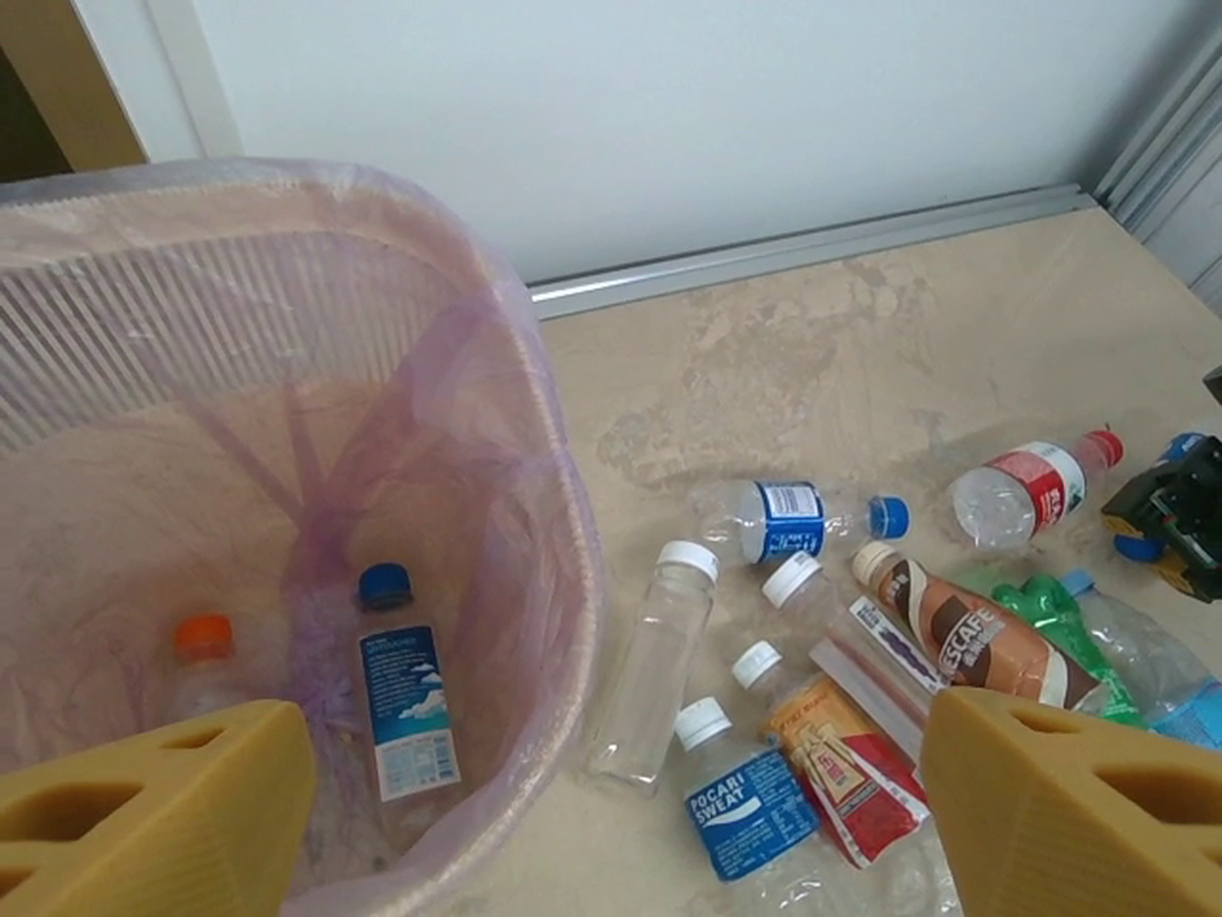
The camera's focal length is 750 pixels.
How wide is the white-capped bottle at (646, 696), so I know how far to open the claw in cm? 3.7
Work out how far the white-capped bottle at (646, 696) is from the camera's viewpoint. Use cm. 41.8
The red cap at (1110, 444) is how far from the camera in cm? 59.0
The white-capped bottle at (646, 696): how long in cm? 15.1
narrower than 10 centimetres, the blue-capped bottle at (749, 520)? Yes.
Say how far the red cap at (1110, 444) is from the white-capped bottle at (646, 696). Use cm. 44.2
